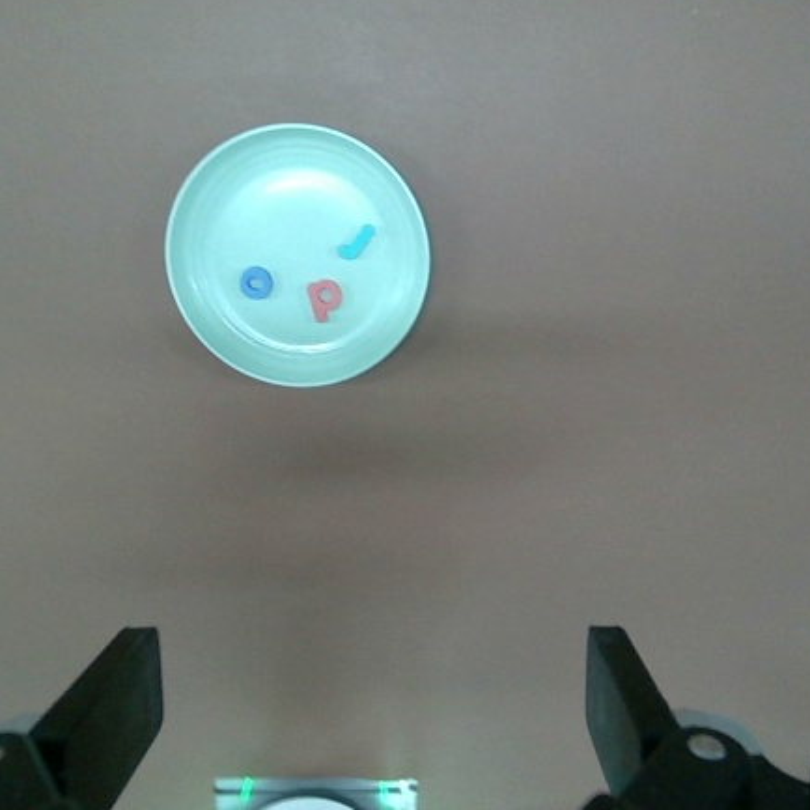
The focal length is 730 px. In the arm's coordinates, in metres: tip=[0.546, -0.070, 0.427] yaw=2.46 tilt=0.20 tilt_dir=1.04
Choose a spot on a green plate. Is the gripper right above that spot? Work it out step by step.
Green plate: at (297, 239)
Where the gripper would land: (391, 297)
Error right in the picture ≈ -0.071 m
Error up in the picture ≈ 0.046 m
Picture right, in the arm's axes = (cos(yaw), sin(yaw)) = (cos(2.46), sin(2.46)) = (-0.777, 0.630)
Picture up, in the arm's axes = (-sin(yaw), cos(yaw)) = (-0.630, -0.777)
Move = error right · picture right + error up · picture up = -0.071 · (-0.777, 0.630) + 0.046 · (-0.630, -0.777) = (0.026, -0.080) m
New position = tip + move = (0.546, -0.070) + (0.026, -0.080) = (0.572, -0.150) m
Length of the move = √(0.026² + (-0.080)²) = 0.084 m
Lined up (within 0.02 m)? 0.084 ≥ 0.02, so no
